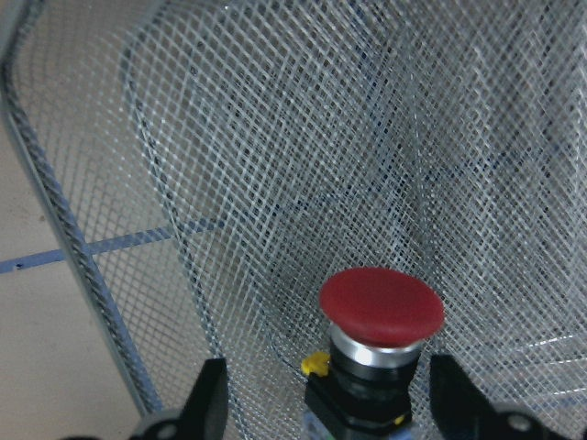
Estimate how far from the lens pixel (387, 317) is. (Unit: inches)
7.4 inches.
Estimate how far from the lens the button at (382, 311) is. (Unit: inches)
7.5 inches.
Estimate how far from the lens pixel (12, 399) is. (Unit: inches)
15.6 inches.
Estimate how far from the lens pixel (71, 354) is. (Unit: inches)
14.7 inches.
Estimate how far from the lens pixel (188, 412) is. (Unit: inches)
4.7 inches.
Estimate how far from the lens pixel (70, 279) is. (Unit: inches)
13.5 inches.
